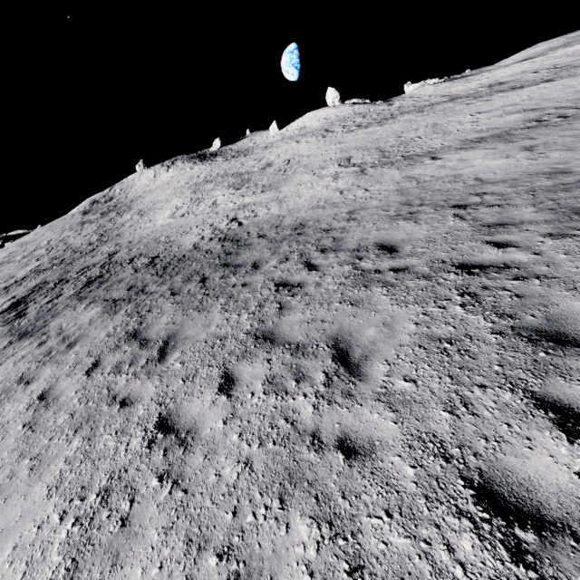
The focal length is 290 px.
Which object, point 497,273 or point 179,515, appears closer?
point 179,515

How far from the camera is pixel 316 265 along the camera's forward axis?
7.84m

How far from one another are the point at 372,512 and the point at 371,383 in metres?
1.45

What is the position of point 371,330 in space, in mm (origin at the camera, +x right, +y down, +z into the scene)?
(1302, 648, 4656)

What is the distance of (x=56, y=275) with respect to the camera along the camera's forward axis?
2044 cm

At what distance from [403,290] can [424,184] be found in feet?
28.5

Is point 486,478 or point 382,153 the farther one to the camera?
point 382,153

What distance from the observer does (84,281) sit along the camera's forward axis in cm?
1595

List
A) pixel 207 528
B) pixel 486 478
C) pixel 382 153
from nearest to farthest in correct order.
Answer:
pixel 486 478
pixel 207 528
pixel 382 153

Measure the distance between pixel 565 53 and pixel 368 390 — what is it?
43745mm

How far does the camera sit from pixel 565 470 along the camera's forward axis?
7.61 feet

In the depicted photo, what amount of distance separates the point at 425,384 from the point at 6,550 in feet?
17.4

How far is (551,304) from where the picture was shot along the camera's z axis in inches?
153

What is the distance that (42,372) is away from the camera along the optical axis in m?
7.38

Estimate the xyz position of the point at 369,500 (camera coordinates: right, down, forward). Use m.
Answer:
(0.71, 1.89, 2.60)

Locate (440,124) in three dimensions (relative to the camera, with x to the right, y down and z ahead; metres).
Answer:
(11.07, -12.14, 21.28)

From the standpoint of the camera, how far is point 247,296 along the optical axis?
24.3 ft

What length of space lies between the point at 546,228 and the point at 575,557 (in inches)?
229

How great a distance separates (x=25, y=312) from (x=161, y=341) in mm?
11720

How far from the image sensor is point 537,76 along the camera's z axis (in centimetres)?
2362

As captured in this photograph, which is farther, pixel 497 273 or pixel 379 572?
pixel 497 273

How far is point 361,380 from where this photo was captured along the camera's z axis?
3.83 metres

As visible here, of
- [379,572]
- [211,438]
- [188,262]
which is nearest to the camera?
[379,572]
